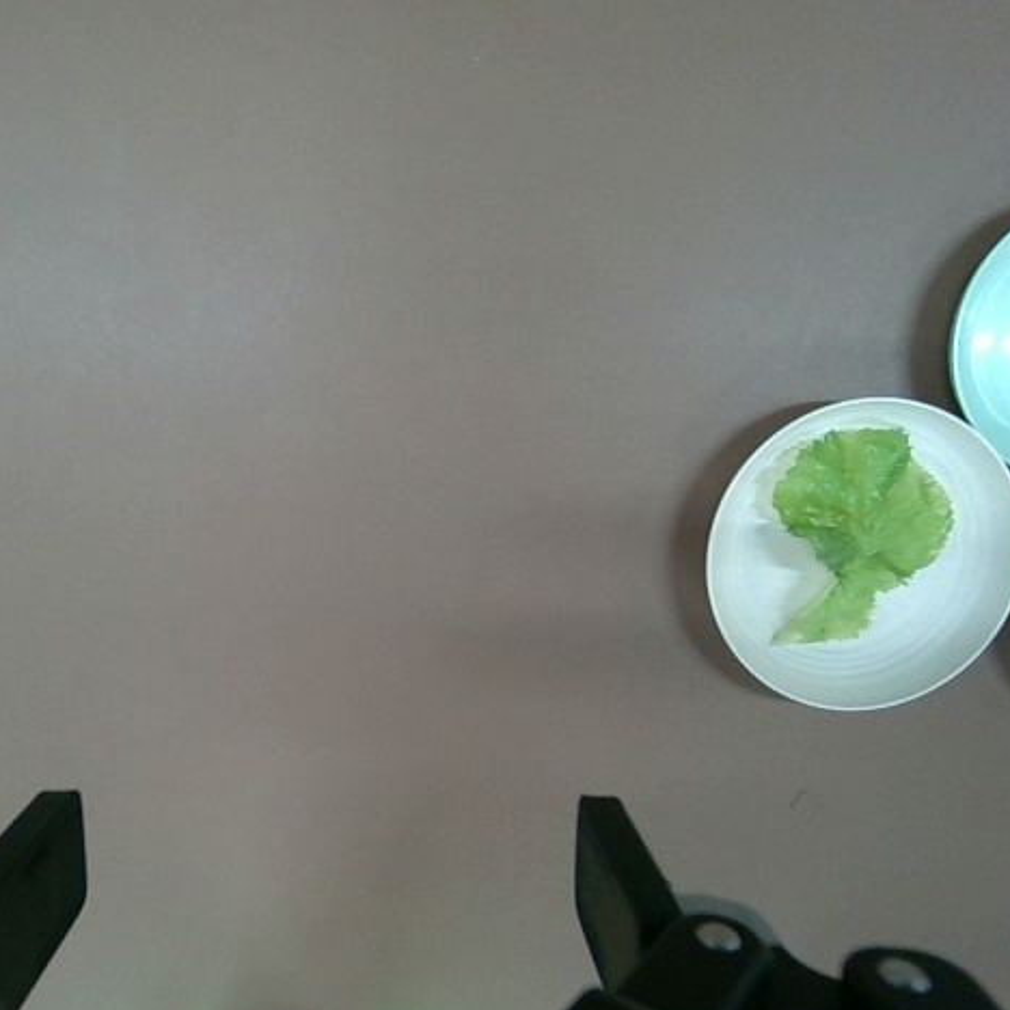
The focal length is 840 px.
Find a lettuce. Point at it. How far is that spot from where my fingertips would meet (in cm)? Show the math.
Where the fingertips would meet: at (329, 843), depth ≈ 16.4 cm
Lettuce: at (862, 516), depth ≈ 59.2 cm
Forward = object depth - fingertip depth = 59.2 - 16.4 = 42.8 cm
Right of the fingertips ≈ 35.2 cm
Down from the fingertips ≈ -7.0 cm
Straight-line distance = √(forward² + right² + down²) = √(42.8² + 35.2² + (-7.0)²) = 55.9 cm
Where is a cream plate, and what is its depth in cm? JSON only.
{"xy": [963, 650], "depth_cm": 59.6}
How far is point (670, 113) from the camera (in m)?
0.569
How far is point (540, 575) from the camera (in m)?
0.620
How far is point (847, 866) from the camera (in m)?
0.651
